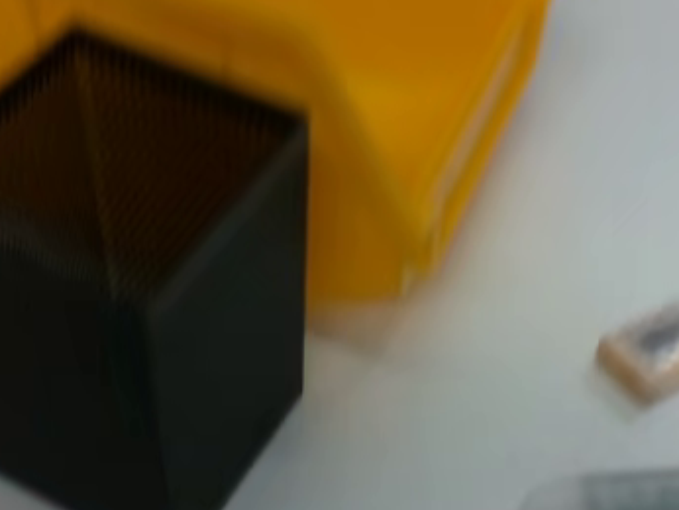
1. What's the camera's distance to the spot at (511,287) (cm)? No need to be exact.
~43 cm
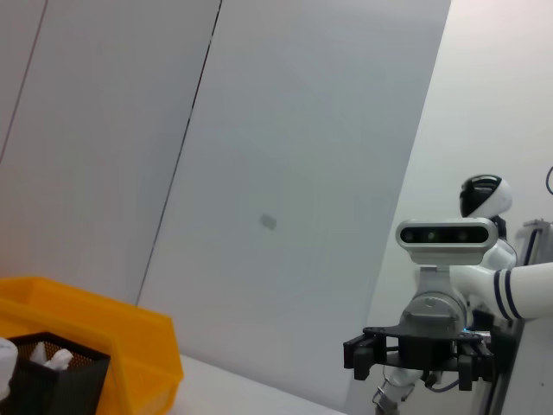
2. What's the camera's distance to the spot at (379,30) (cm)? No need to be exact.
~93 cm
